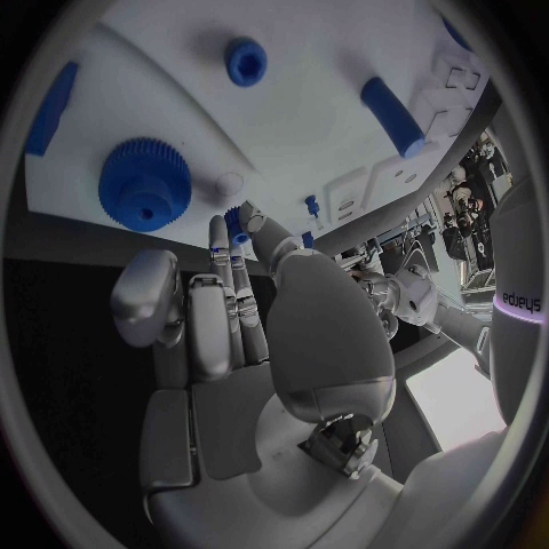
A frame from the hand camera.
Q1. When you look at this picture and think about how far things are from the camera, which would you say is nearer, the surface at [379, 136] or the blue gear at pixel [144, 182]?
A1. The blue gear at pixel [144, 182].

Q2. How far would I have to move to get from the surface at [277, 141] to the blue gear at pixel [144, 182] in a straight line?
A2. Approx. 7.7 centimetres.

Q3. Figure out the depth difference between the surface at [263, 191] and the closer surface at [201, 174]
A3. Approx. 4.1 centimetres.

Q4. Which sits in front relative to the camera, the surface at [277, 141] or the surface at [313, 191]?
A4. The surface at [277, 141].

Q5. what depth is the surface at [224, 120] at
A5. Approx. 5.8 centimetres.

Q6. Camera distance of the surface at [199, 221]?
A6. Approx. 13.8 centimetres.

